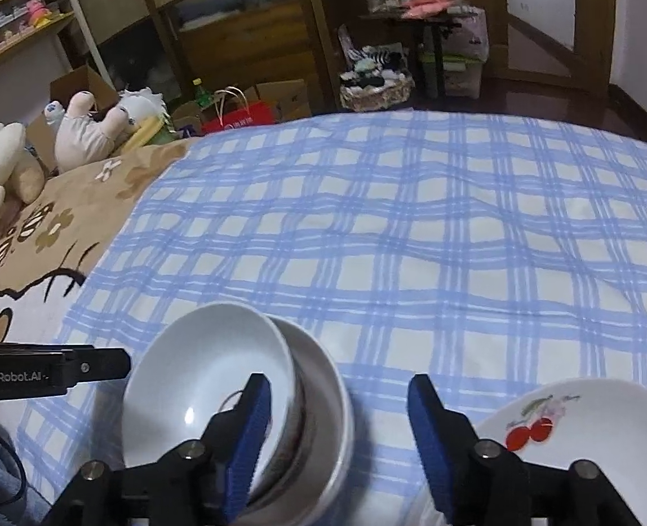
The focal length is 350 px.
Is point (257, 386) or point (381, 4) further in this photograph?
point (381, 4)

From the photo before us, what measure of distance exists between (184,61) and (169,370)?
166.7 centimetres

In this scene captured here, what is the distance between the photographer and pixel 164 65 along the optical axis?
1457 millimetres

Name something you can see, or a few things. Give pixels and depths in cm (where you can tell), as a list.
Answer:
- blue checked cloth [453, 235]: 26.8 cm
- cherry-printed plate [632, 455]

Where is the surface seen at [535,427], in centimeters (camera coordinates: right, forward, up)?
(11.0, 14.1, -8.3)

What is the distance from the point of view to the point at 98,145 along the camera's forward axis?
768mm

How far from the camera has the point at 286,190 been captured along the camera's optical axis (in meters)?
0.37

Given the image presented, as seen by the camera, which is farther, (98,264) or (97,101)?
(97,101)

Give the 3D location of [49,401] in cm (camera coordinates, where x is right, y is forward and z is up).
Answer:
(-29.2, 25.8, -13.5)

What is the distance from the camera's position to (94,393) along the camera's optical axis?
9.89 inches

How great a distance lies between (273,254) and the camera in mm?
309

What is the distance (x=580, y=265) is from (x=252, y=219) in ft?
1.01

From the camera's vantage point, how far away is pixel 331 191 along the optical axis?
1.146ft

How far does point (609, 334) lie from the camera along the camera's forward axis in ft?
0.56

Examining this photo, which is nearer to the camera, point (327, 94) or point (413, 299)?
point (413, 299)

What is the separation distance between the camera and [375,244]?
0.28 m

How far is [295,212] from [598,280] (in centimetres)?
27.7

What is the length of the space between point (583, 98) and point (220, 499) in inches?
86.64
